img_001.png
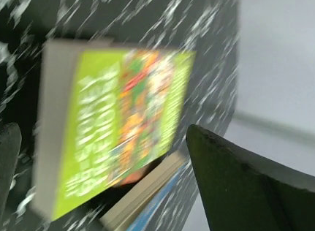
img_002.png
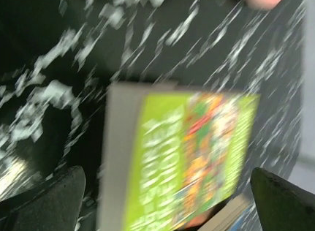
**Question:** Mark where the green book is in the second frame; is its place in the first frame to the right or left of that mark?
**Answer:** left

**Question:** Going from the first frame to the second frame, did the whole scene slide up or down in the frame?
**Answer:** down

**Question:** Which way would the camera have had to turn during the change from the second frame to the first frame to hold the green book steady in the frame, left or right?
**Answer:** left

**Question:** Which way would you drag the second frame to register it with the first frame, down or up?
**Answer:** up

